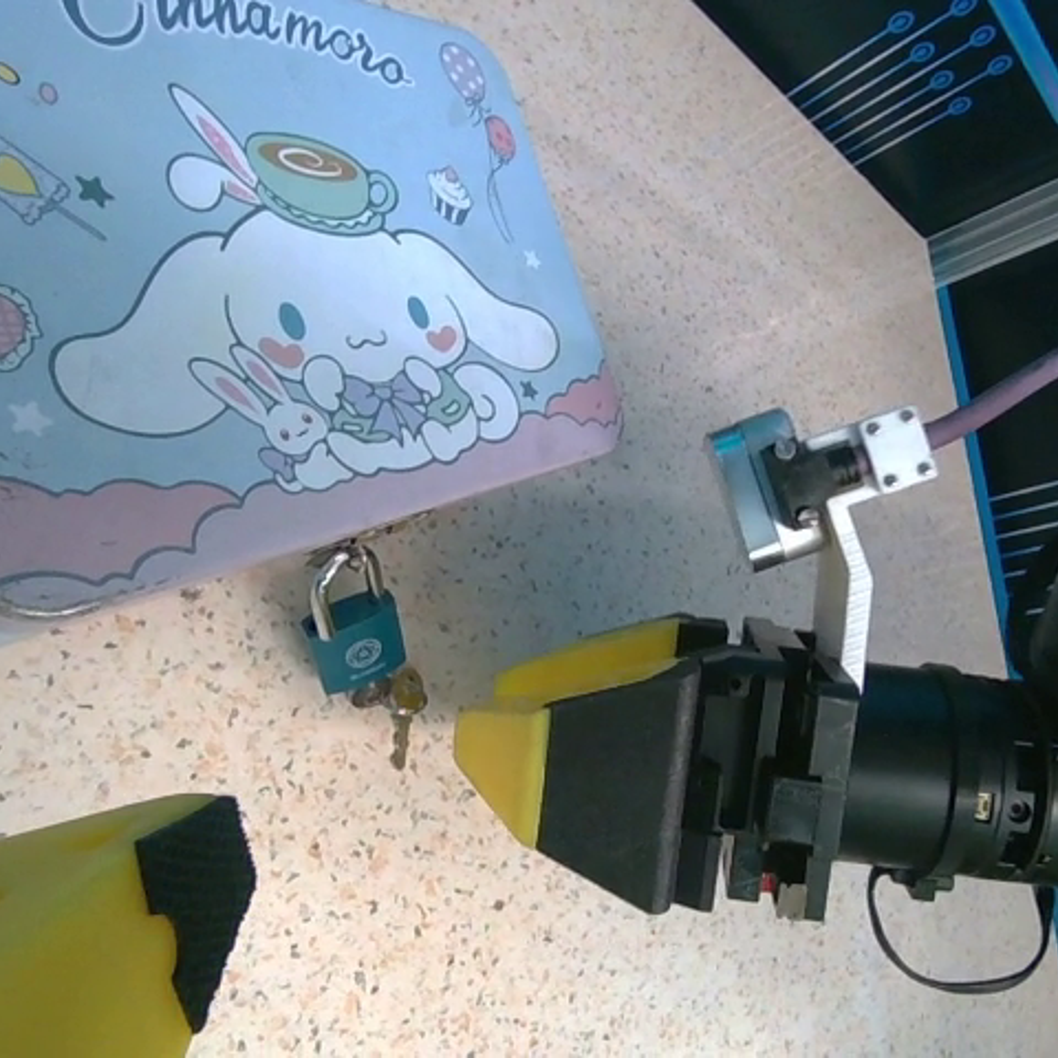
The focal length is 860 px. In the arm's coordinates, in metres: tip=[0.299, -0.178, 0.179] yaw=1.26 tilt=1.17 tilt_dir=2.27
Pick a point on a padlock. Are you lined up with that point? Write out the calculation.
Padlock: pixel (355, 633)
Going straight down, the gripper lands at: (82, 870)
Gap right in the picture: about 0.041 m
Gap up in the picture: about 0.061 m
Picture right, in the arm's axes = (cos(yaw), sin(yaw)) = (cos(1.26), sin(1.26)) = (0.306, 0.952)
Picture up, in the arm's axes = (-sin(yaw), cos(yaw)) = (-0.952, 0.306)
Move = gap right * picture right + gap up * picture up = 0.041 * (0.306, 0.952) + 0.061 * (-0.952, 0.306) = (-0.046, 0.058) m
New position = tip + move = (0.299, -0.178) + (-0.046, 0.058) = (0.253, -0.120) m
Distance to move = sqrt((-0.046)^2 + 0.058^2) = 0.074 m
Lined up (within 0.02 m)? 0.074 >= 0.02, so no
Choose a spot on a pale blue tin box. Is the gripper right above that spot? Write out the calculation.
Pale blue tin box: pixel (267, 314)
Going straight down, the gripper lands at: (82, 870)
Gap right in the picture: about -0.019 m, ignoring height (the point only appears right of the landing spot because of the viewpoint)
Gap up in the picture: about 0.104 m
Picture right, in the arm's axes = (cos(yaw), sin(yaw)) = (cos(1.26), sin(1.26)) = (0.306, 0.952)
Picture up, in the arm's axes = (-sin(yaw), cos(yaw)) = (-0.952, 0.306)
Move = gap right * picture right + gap up * picture up = -0.019 * (0.306, 0.952) + 0.104 * (-0.952, 0.306) = (-0.105, 0.014) m
New position = tip + move = (0.299, -0.178) + (-0.105, 0.014) = (0.194, -0.164) m
Distance to move = sqrt((-0.105)^2 + 0.014^2) = 0.106 m
Lined up (within 0.02 m)? 0.106 >= 0.02, so no
